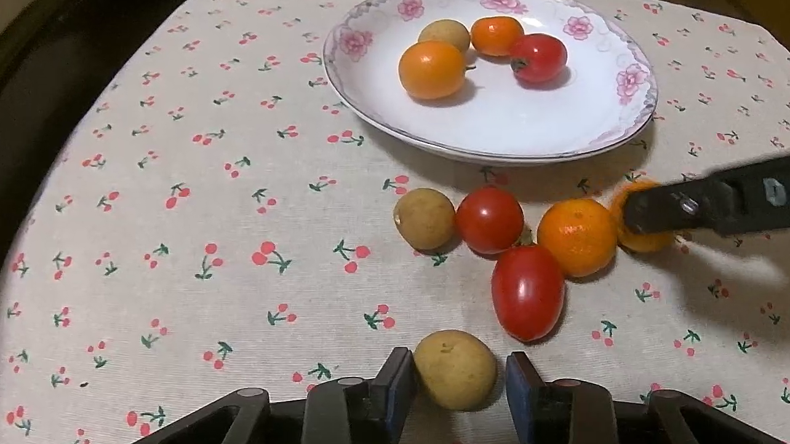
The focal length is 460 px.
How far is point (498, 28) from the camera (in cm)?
26.0
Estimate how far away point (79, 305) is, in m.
0.165
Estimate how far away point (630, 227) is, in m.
0.185
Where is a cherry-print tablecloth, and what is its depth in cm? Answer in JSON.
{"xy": [158, 211], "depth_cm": 19.9}
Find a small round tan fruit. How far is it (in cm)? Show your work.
Position in the image: (456, 371)
Endpoints: (456, 330), (456, 411)
Apparent span = 411 - 330 = 81 px
Real span ~ 2.8 cm
Distance from the camera = focal length * real span / apparent span = 460 * 2.8 / 81 = 15.9 cm
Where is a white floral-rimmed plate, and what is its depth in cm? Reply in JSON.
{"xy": [515, 131], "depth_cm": 24.2}
